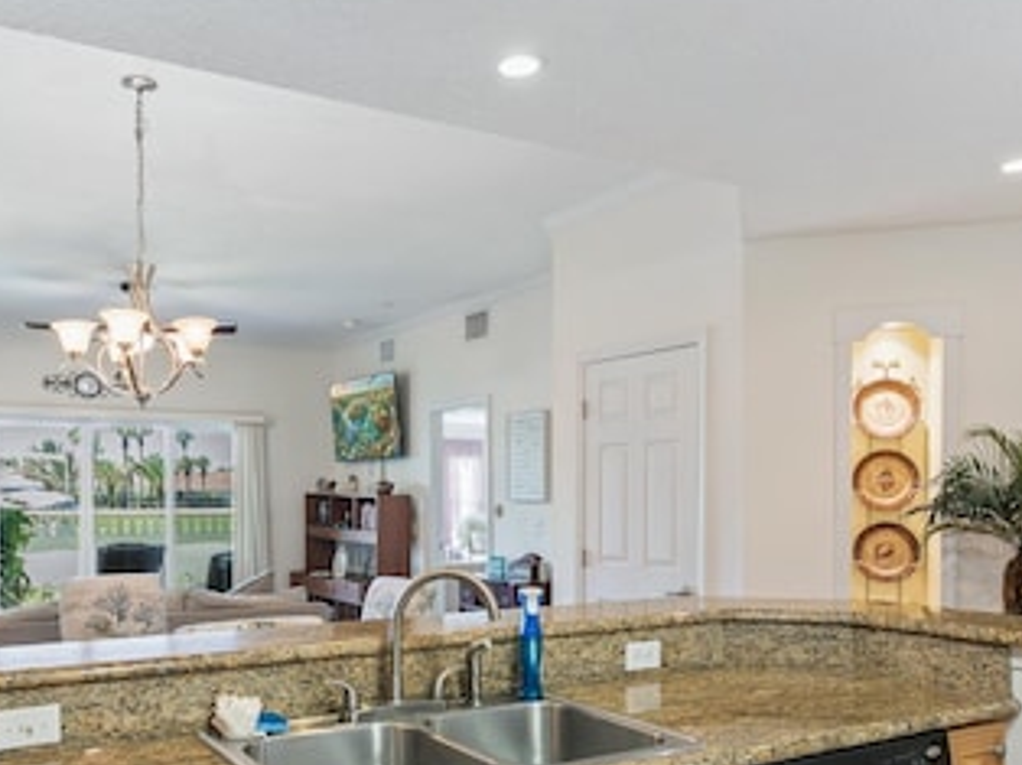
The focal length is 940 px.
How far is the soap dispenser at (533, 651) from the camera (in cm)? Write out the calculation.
Endpoints: (531, 587), (530, 701)
True size ≈ 26.3 cm
Size in the image = sqrt((531 - 530)^2 + (701 - 587)^2) = 114 px
Distance from the camera = focal length * true size / size in the image = 940 * 26.3 / 114 = 216.9 cm
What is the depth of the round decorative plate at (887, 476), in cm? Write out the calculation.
Endpoints: (851, 480), (922, 479)
True size ≈ 31.9 cm
Size in the image = sqrt((922 - 851)^2 + (480 - 479)^2) = 71 px
Distance from the camera = focal length * true size / size in the image = 940 * 31.9 / 71 = 422.3 cm
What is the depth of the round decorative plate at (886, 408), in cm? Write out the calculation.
Endpoints: (852, 408), (921, 408)
True size ≈ 31.5 cm
Size in the image = 921 - 852 = 69 px
Distance from the camera = focal length * true size / size in the image = 940 * 31.5 / 69 = 429.1 cm
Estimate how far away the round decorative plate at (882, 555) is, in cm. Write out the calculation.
Endpoints: (852, 552), (921, 552)
True size ≈ 30.4 cm
Size in the image = 921 - 852 = 69 px
Distance from the camera = focal length * true size / size in the image = 940 * 30.4 / 69 = 414.1 cm
